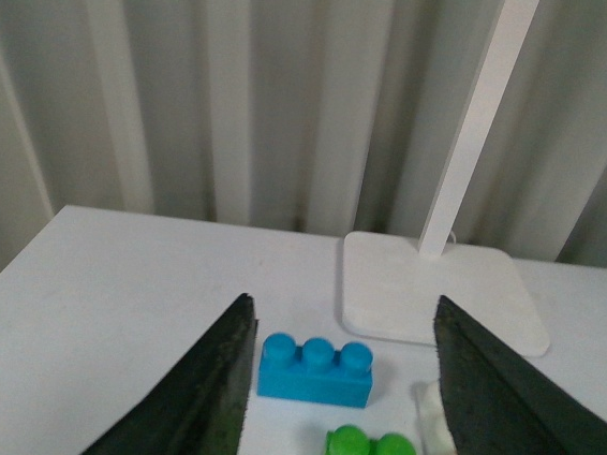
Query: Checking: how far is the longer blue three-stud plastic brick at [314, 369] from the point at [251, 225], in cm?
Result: 33.7
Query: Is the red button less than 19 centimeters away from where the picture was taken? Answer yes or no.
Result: not in frame
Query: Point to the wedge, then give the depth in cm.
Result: no wedge visible
